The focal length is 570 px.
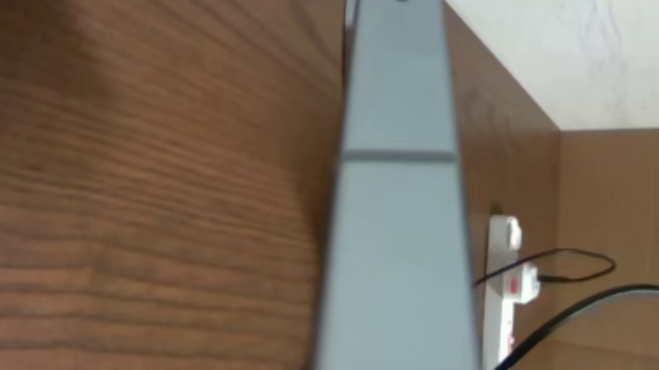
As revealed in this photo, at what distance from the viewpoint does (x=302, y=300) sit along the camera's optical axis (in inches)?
15.51

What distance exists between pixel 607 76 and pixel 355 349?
82.4cm

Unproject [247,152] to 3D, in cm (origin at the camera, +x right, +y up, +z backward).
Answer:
(-4.7, 2.0, -34.1)

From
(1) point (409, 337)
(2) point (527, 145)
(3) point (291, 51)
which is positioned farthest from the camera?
(2) point (527, 145)

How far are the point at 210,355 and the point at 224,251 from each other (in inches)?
2.19

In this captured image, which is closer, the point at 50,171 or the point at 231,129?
the point at 50,171

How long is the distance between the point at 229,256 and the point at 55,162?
116mm

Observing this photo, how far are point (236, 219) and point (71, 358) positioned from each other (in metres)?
0.112

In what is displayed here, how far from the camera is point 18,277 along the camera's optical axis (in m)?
0.235

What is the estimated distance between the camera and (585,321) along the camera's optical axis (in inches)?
41.22

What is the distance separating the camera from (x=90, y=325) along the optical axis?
0.262 m

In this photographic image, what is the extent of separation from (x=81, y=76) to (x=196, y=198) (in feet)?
0.285

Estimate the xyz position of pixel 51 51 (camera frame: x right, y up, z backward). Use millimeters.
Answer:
(-112, 55, -240)

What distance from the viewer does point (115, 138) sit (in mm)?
267

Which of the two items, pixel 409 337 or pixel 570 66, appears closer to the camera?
pixel 409 337

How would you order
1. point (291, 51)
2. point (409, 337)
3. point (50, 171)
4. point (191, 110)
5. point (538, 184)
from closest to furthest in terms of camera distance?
point (409, 337), point (50, 171), point (191, 110), point (291, 51), point (538, 184)

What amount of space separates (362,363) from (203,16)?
274 millimetres

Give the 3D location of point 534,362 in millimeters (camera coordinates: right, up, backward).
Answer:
(355, -305, -980)

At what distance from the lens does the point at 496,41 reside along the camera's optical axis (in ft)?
2.260

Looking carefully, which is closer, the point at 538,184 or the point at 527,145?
the point at 527,145

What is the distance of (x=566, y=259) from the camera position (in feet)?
3.519

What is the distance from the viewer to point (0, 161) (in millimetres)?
226

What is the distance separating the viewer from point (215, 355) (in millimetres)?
327
